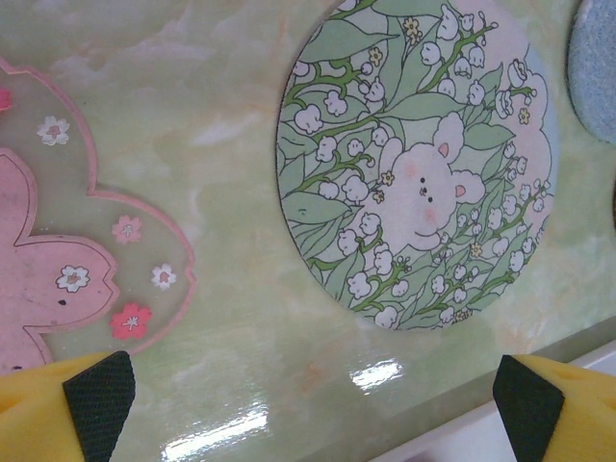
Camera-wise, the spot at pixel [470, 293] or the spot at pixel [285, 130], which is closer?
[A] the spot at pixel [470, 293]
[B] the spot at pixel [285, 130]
[B] the spot at pixel [285, 130]
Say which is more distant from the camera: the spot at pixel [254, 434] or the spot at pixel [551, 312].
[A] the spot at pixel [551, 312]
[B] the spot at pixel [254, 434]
[A] the spot at pixel [551, 312]
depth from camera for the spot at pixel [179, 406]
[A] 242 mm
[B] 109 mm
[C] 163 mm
[C] 163 mm
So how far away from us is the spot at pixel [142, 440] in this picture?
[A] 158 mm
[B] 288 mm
[A] 158 mm
